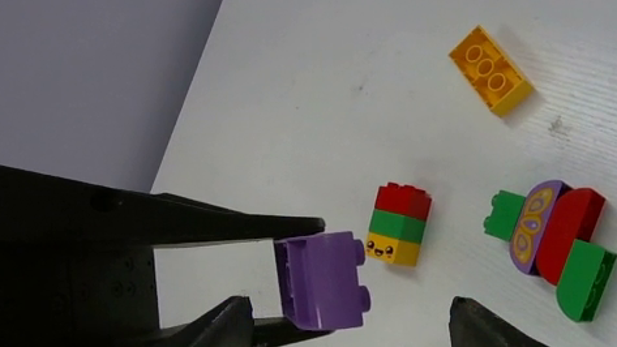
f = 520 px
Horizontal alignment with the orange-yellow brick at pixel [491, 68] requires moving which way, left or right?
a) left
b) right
b) right
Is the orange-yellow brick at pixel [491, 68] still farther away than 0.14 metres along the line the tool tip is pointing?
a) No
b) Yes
b) Yes
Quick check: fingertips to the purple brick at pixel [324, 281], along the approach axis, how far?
1.7 centimetres
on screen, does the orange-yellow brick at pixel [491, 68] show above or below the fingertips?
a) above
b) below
a) above
